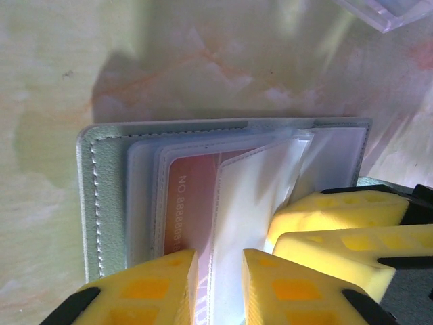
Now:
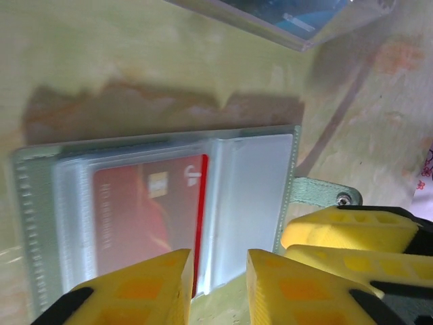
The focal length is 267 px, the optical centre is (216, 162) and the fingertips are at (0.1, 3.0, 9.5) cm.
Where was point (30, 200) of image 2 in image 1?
[98, 190]
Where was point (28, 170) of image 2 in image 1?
[99, 154]
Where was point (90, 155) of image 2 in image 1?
[167, 139]
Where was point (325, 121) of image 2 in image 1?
[391, 116]
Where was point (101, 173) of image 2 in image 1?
[180, 162]
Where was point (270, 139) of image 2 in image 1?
[343, 131]
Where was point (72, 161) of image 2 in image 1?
[148, 145]
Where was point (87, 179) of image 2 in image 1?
[164, 168]
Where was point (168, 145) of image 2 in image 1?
[247, 133]
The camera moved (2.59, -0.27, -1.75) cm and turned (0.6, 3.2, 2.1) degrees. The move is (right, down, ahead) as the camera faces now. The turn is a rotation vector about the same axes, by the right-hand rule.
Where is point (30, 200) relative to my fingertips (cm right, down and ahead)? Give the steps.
In image 1: (98, 190)
Lens distortion: small
Without the rotation = (98, 190) rotated by (-0.6, -3.2, -2.1) degrees = (81, 198)
Disparity in x = 81 − 30 = 51 px
Pixels from centre = 81 − 216 = -135 px
Depth = (focal length × move right − pixels from centre × move ahead) ÷ disparity = (267 × 2.59 − (-135) × (-1.75)) ÷ 51 = (691.53 − 236.25) ÷ 51 = 455.28 ÷ 51 = 8.9 cm
Right of the camera = (x − centre x) × depth ÷ focal length = (30 − 216) × 8.9 ÷ 267 = -6.2 cm
Down from the camera = (y − centre y) × depth ÷ focal length = (200 − 162) × 8.9 ÷ 267 = 1.3 cm
From the fingertips = (right, down, depth) − fingertips = (-6.2, 1.3, 8.9) − (0.1, 3.0, 9.5) = (-6.3, -1.7, -0.6) cm
Between the fingers? no
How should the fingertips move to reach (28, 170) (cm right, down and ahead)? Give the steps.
In image 1: (99, 154)
Lens distortion: small
Without the rotation = (99, 154) rotated by (-0.6, -3.2, -2.1) degrees = (81, 161)
Disparity in x = 81 − 28 = 53 px
Pixels from centre = 81 − 216 = -135 px
Depth = (focal length × move right − pixels from centre × move ahead) ÷ disparity = (267 × 2.59 − (-135) × (-1.75)) ÷ 53 = (691.53 − 236.25) ÷ 53 = 455.28 ÷ 53 = 8.6 cm
Right of the camera = (x − centre x) × depth ÷ focal length = (28 − 216) × 8.6 ÷ 267 = -6.1 cm
Down from the camera = (y − centre y) × depth ÷ focal length = (170 − 162) × 8.6 ÷ 267 = 0.3 cm
From the fingertips = (right, down, depth) − fingertips = (-6.1, 0.3, 8.6) − (0.1, 3.0, 9.5) = (-6.2, -2.7, -0.9) cm
Between the fingers? no
